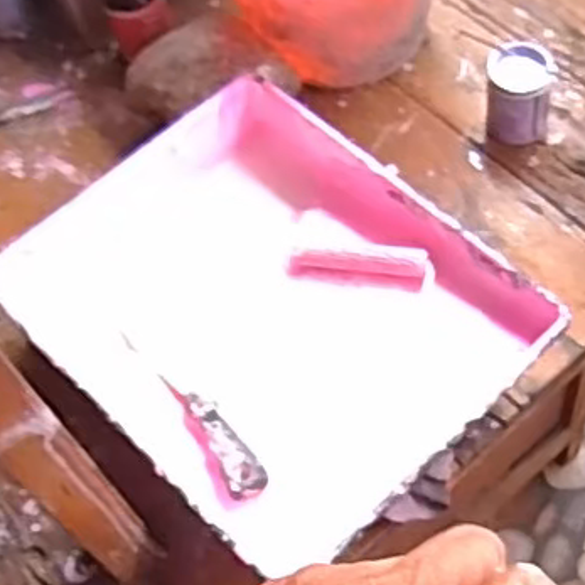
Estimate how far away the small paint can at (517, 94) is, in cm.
85.3
